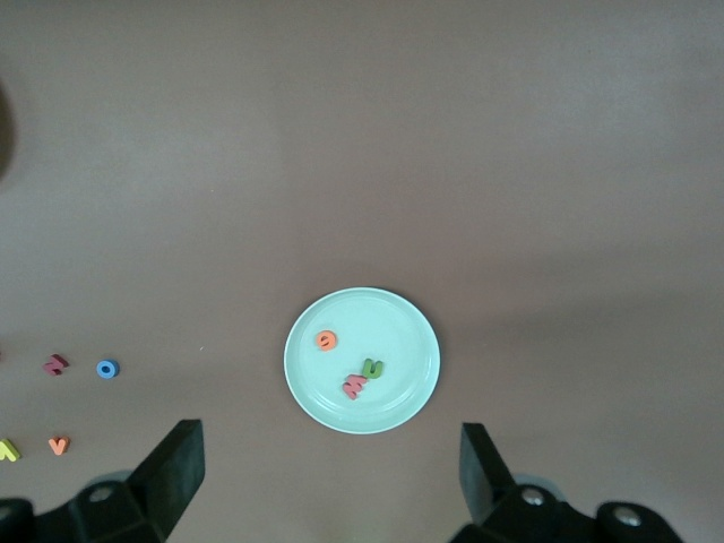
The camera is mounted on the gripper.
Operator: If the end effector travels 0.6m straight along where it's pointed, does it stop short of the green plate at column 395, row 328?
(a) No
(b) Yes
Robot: (a)
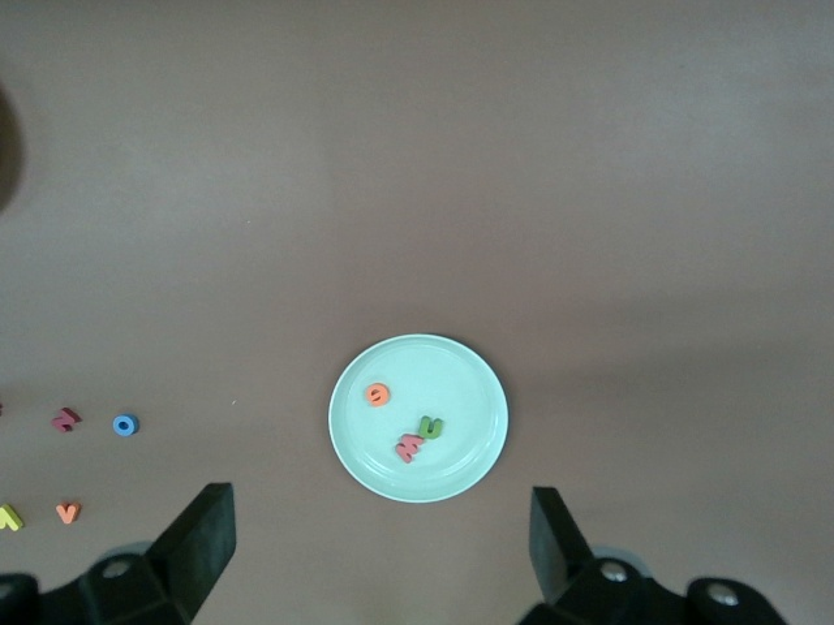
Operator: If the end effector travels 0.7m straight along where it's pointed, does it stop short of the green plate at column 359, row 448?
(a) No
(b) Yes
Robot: (a)
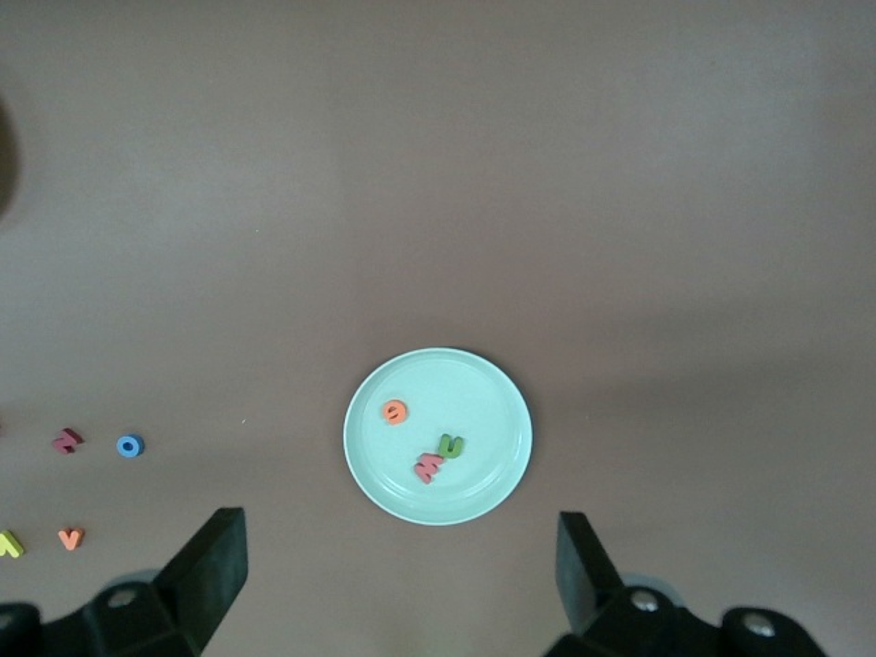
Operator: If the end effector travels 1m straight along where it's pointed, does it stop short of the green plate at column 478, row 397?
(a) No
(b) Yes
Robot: (a)
